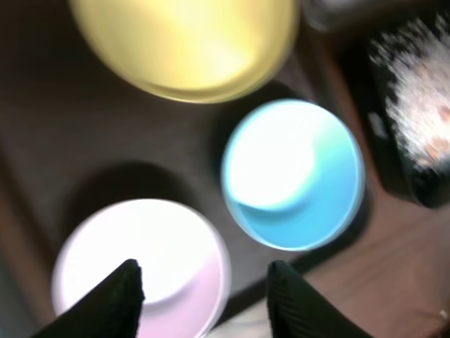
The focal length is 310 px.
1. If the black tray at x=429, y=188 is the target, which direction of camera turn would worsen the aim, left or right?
left
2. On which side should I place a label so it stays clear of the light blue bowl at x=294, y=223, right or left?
left
